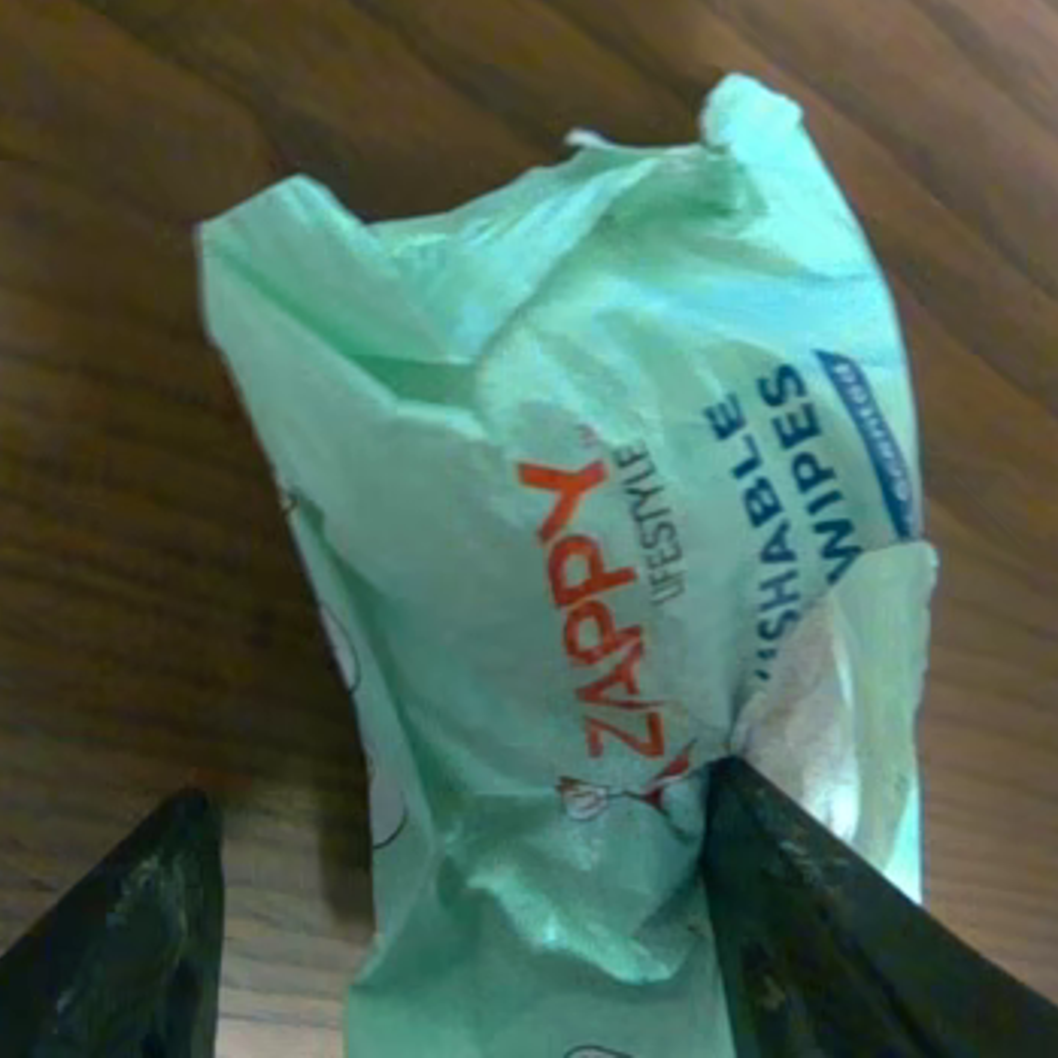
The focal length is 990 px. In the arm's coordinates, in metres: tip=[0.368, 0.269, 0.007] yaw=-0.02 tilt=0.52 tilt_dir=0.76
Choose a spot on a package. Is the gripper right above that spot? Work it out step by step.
Package: pixel (571, 374)
Spot straight below the gripper: (434, 868)
Error right in the image ≈ 0.011 m
Error up in the image ≈ 0.047 m
Image right, in the arm's axes = (cos(yaw), sin(yaw)) = (cos(-0.02), sin(-0.02)) = (1.000, -0.020)
Image up, in the arm's axes = (-sin(yaw), cos(yaw)) = (0.020, 1.000)
Move = error right * image right + error up * image up = 0.011 * (1.000, -0.020) + 0.047 * (0.020, 1.000) = (0.012, 0.047) m
New position = tip + move = (0.368, 0.269) + (0.012, 0.047) = (0.380, 0.316) m
Distance to move = sqrt(0.012^2 + 0.047^2) = 0.049 m
Lined up (within 0.02 m)? 0.049 >= 0.02, so no
